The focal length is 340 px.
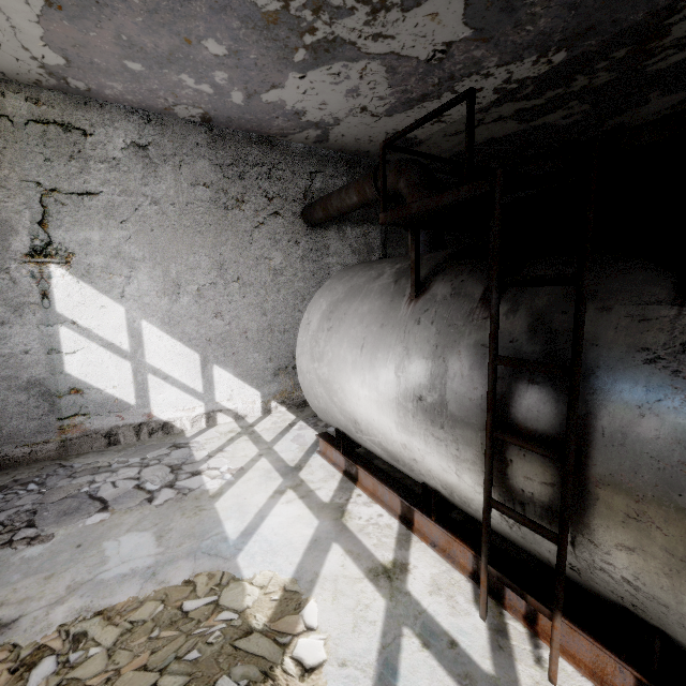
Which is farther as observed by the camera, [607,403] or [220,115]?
[220,115]

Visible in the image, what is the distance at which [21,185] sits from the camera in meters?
6.15

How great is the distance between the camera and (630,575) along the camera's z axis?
2.25 meters

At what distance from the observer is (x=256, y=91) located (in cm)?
646

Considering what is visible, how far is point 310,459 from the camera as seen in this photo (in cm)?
654

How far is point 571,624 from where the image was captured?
2.83 m

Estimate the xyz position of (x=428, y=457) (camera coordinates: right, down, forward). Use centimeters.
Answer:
(93, 124, 373)

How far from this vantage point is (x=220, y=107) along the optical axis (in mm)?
6977

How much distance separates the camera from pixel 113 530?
15.4 ft

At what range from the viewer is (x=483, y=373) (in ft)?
9.83

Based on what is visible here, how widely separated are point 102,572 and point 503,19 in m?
8.89

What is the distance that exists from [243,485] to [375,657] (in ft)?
11.1

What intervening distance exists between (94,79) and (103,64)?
1.85 ft

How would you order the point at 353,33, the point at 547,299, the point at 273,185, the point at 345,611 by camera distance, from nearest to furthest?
the point at 547,299, the point at 345,611, the point at 353,33, the point at 273,185

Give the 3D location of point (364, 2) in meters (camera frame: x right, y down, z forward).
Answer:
(0.29, -4.50, 4.53)

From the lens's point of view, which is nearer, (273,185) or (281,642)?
(281,642)

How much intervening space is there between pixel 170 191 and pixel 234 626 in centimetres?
771

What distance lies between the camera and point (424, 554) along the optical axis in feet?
13.5

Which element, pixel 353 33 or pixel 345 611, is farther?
pixel 353 33

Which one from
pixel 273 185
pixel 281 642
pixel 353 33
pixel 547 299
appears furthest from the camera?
pixel 273 185

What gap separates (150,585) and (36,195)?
687cm

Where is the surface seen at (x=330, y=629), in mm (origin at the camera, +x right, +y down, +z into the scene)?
(-116, 2697, 3227)

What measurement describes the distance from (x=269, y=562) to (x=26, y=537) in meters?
3.39
